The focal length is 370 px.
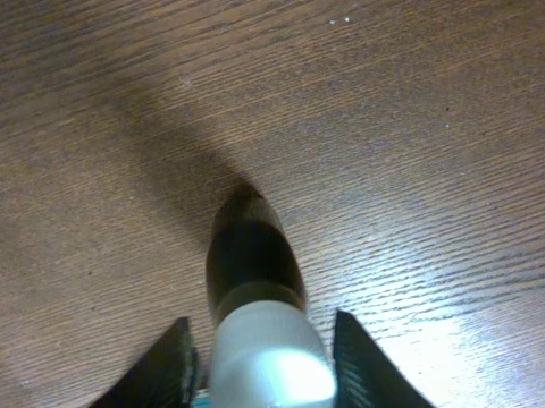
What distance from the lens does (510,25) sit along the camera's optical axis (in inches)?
7.21

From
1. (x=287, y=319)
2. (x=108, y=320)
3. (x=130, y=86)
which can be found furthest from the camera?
(x=108, y=320)

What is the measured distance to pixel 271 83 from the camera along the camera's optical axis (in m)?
0.176

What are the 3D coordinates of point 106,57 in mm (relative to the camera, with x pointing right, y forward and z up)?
(-77, 165, 68)

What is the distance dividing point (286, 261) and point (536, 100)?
0.531 feet

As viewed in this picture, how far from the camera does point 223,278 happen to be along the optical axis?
0.118m

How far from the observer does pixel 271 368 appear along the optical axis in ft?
0.256

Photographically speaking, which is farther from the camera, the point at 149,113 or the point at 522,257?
the point at 522,257

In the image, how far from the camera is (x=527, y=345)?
226 millimetres

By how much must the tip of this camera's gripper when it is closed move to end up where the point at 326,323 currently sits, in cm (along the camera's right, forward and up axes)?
(3.6, 11.3, -3.2)

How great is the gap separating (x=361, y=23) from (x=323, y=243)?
109 mm

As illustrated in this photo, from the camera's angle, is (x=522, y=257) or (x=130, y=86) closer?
(x=130, y=86)

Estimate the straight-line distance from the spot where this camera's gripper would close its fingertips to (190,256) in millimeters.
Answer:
102

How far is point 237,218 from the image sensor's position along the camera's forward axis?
15.2cm

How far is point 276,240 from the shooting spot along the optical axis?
13.2cm

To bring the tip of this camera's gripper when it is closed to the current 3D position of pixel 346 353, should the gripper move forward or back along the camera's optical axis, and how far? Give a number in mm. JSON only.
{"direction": "back", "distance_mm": 19}

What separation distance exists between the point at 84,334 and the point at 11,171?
93 mm

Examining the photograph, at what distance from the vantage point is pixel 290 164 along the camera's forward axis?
0.608 ft

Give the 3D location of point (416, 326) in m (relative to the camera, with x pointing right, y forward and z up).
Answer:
(0.081, 0.214, -0.070)

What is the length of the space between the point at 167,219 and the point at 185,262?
0.082 ft

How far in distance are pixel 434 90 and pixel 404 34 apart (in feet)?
0.100

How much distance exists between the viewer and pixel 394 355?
0.217 metres

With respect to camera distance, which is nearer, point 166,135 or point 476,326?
point 166,135

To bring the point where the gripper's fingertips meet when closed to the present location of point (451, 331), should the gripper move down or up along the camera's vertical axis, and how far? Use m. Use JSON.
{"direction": "down", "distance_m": 0.039}

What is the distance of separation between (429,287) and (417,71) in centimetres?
11.5

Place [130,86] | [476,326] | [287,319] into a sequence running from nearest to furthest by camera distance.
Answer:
[287,319], [130,86], [476,326]

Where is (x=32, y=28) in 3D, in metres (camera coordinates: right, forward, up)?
(-0.109, 0.158, 0.080)
